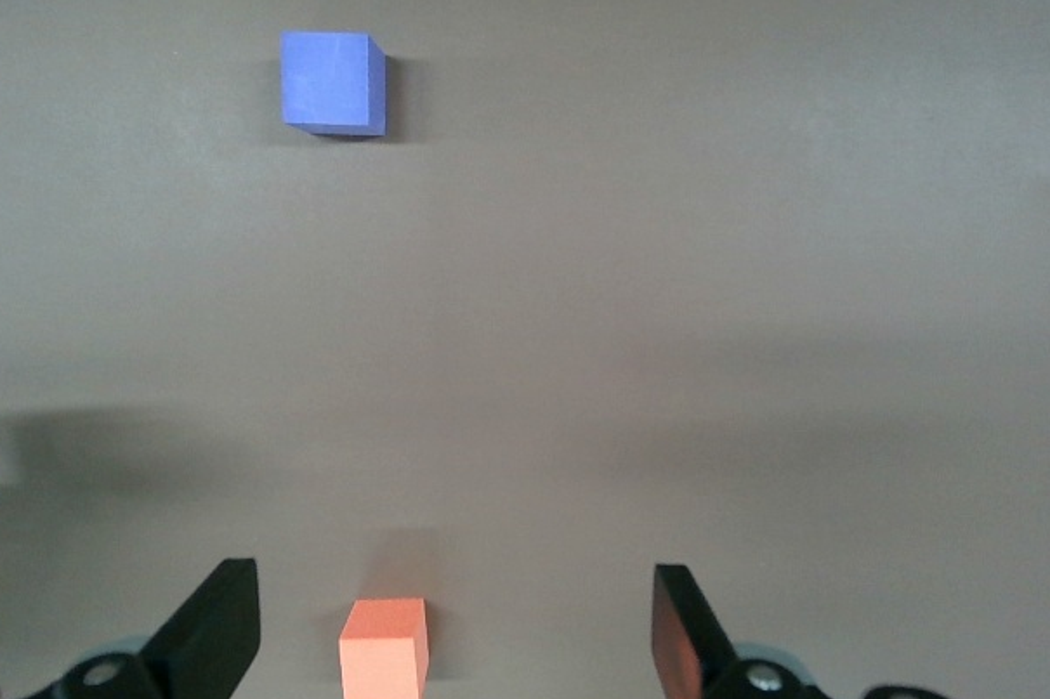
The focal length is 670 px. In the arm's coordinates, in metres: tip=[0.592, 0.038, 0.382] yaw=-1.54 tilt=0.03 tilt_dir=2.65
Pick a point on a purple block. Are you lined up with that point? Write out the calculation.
Purple block: at (332, 84)
Spot straight below the gripper: (496, 337)
Error right in the picture ≈ -0.107 m
Error up in the picture ≈ 0.184 m
Picture right, in the arm's axes = (cos(yaw), sin(yaw)) = (cos(-1.54), sin(-1.54)) = (0.031, -1.000)
Picture up, in the arm's axes = (-sin(yaw), cos(yaw)) = (1.000, 0.031)
Move = error right × picture right + error up × picture up = -0.107 × (0.031, -1.000) + 0.184 × (1.000, 0.031) = (0.181, 0.113) m
Goal = tip + move = (0.592, 0.038) + (0.181, 0.113) = (0.773, 0.151) m
Distance to move = √(0.181² + 0.113²) = 0.213 m
Lined up (within 0.02 m)? 0.213 ≥ 0.02, so no
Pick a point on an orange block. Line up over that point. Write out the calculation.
Orange block: at (382, 654)
Spot straight below the gripper: (496, 337)
Error right in the picture ≈ -0.093 m
Error up in the picture ≈ -0.248 m
Picture right, in the arm's axes = (cos(yaw), sin(yaw)) = (cos(-1.54), sin(-1.54)) = (0.031, -1.000)
Picture up, in the arm's axes = (-sin(yaw), cos(yaw)) = (1.000, 0.031)
Move = error right × picture right + error up × picture up = -0.093 × (0.031, -1.000) + (-0.248) × (1.000, 0.031) = (-0.251, 0.085) m
Goal = tip + move = (0.592, 0.038) + (-0.251, 0.085) = (0.341, 0.123) m
Distance to move = √((-0.251)² + 0.085²) = 0.265 m
Already lined up (within 0.02 m)? 0.265 ≥ 0.02, so no
